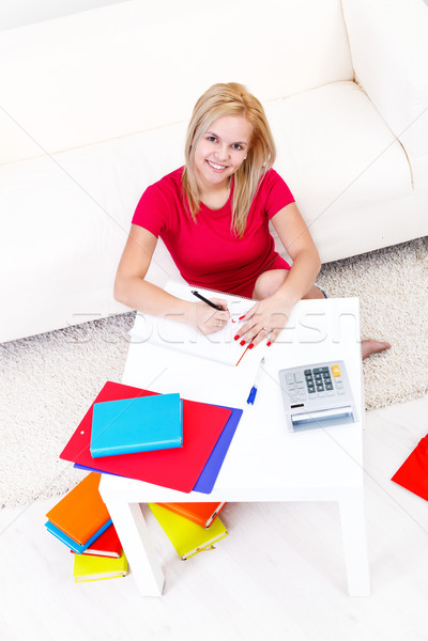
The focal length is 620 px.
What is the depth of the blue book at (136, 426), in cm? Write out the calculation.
Opposite edges: (90, 432), (182, 419)
Physical size ~ 17.3 cm
Apparent size = sqrt((182 - 90)**2 + (432 - 419)**2) = 93 px
Depth = focal length * physical size / apparent size = 620 * 17.3 / 93 = 115.3 cm
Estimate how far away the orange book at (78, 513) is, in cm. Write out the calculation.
Opposite edges: (49, 521), (100, 474)
Physical size ~ 16.9 cm
Apparent size = sqrt((100 - 49)**2 + (521 - 474)**2) = 69 px
Depth = focal length * physical size / apparent size = 620 * 16.9 / 69 = 151.9 cm
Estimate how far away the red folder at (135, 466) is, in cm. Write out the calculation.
Opposite edges: (81, 421), (211, 453)
Physical size ~ 24.9 cm
Apparent size = sqrt((211 - 81)**2 + (453 - 421)**2) = 134 px
Depth = focal length * physical size / apparent size = 620 * 24.9 / 134 = 115.2 cm
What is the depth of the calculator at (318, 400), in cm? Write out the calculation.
Opposite edges: (283, 402), (351, 389)
Physical size ~ 13.1 cm
Apparent size = sqrt((351 - 283)**2 + (402 - 389)**2) = 69 px
Depth = focal length * physical size / apparent size = 620 * 13.1 / 69 = 117.7 cm
